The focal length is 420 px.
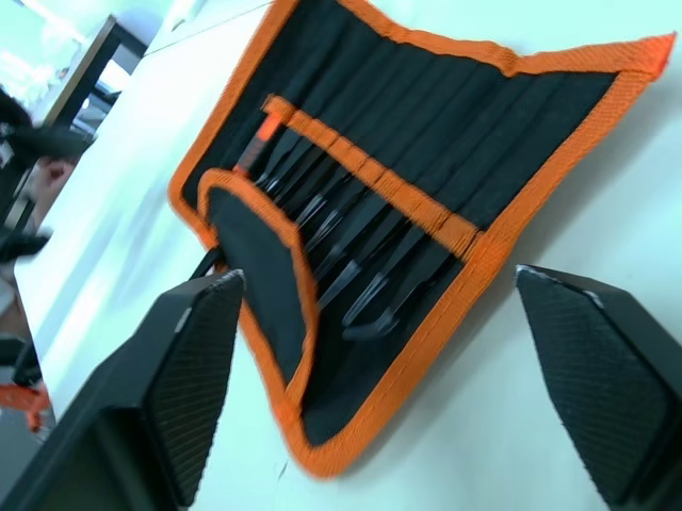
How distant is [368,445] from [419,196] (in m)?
0.09

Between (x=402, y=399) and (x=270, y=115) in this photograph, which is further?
(x=270, y=115)

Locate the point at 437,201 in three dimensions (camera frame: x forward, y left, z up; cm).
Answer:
(13.9, -3.2, 1.7)

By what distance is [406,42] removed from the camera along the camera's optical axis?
0.629ft

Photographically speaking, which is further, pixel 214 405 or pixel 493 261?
pixel 493 261

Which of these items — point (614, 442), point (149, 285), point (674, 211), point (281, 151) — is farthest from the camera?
point (149, 285)

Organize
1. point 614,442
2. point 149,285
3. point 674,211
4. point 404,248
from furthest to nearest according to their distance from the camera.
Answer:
point 149,285 > point 404,248 > point 674,211 > point 614,442

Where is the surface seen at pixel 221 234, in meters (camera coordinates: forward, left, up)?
(0.222, 0.064, 0.010)

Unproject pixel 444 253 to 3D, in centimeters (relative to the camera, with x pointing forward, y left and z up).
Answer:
(13.0, -3.2, 0.0)

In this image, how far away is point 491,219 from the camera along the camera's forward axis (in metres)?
0.12

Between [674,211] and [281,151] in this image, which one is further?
[281,151]

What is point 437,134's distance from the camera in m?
0.15

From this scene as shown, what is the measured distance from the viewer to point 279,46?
0.746ft

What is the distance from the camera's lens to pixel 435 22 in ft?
0.65

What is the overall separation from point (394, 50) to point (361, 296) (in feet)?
0.40

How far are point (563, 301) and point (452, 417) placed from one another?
5.8cm

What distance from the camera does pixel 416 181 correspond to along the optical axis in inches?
5.91

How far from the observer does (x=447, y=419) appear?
4.83 inches

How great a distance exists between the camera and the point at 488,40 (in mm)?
155

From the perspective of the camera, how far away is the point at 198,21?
546 mm

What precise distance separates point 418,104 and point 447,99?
14 mm

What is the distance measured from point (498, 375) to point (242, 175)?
0.16 m

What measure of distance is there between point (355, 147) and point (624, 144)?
0.10m
